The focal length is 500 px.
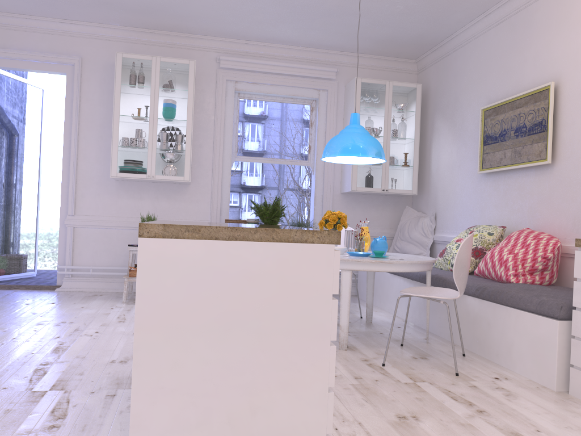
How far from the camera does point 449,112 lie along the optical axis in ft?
18.1

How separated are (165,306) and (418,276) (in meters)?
3.14

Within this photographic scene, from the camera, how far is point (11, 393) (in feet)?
7.79

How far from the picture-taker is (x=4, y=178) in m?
5.85

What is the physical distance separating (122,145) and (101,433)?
12.4 ft

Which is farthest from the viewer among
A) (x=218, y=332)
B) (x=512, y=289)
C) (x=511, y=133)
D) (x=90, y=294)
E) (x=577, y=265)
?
(x=90, y=294)

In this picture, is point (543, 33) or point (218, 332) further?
point (543, 33)

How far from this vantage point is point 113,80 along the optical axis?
5.60 meters

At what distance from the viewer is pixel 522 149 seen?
4.17 metres

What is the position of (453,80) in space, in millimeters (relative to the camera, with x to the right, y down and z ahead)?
(1768, -1485, 5453)

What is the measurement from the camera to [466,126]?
515cm

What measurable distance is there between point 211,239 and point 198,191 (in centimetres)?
428

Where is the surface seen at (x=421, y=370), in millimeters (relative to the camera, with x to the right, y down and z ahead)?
(789, 922, 3034)

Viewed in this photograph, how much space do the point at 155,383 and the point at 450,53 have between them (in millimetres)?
5092

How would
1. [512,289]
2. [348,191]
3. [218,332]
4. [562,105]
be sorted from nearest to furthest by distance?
[218,332] < [512,289] < [562,105] < [348,191]

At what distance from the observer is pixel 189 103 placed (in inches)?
212

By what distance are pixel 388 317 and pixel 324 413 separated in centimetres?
318

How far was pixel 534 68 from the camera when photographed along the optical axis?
4.16 m

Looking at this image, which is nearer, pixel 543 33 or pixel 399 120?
pixel 543 33

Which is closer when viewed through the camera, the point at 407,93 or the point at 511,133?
the point at 511,133

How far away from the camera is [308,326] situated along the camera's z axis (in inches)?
65.6

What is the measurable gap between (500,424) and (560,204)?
7.12 ft

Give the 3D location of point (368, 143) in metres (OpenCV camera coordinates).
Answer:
(0.64, -0.61, 4.11)
